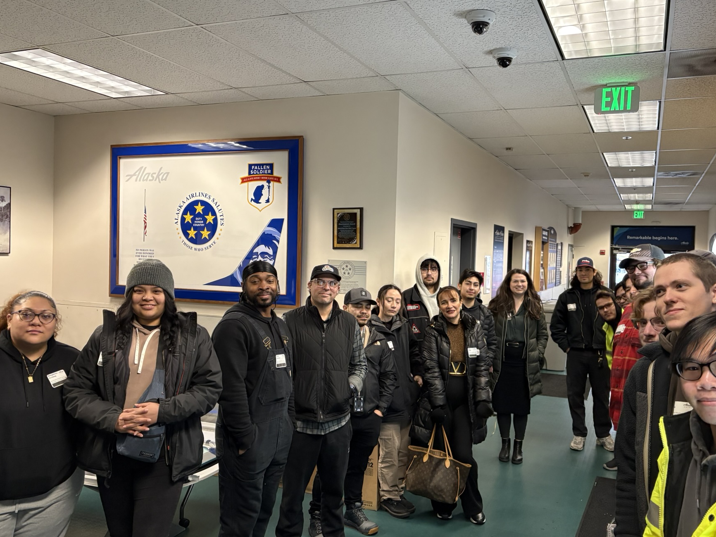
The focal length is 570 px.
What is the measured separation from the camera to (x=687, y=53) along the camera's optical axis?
11.8ft

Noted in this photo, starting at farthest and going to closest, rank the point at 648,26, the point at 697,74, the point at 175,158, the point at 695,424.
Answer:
the point at 175,158, the point at 697,74, the point at 648,26, the point at 695,424

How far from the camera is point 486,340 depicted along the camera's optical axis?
406 cm

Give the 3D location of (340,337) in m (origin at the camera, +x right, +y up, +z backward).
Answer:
(-0.09, -0.37, -3.05)

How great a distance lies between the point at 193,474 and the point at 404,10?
2684mm

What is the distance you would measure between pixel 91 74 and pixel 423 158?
2829mm

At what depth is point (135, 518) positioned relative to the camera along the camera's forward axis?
2.19 meters

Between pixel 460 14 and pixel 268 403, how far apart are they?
2285mm

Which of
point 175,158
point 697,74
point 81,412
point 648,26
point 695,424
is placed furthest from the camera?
point 175,158

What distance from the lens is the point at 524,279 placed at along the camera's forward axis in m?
4.76

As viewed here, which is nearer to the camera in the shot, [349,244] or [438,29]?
[438,29]

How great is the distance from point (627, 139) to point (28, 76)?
5.91m

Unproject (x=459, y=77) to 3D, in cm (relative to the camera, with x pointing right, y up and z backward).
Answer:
(76, 143, -427)

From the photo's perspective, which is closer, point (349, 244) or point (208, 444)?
point (208, 444)

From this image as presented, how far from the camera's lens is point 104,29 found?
141 inches

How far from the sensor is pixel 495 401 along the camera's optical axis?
466 cm

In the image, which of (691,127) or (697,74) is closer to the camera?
(697,74)

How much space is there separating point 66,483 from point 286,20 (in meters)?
2.59

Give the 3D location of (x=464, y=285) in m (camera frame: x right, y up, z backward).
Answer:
(0.81, -0.13, -4.31)

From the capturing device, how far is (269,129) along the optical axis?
5.10 metres

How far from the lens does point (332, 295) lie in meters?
3.04

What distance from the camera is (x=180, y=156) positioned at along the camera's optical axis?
5.47 meters

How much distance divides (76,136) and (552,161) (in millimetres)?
5985
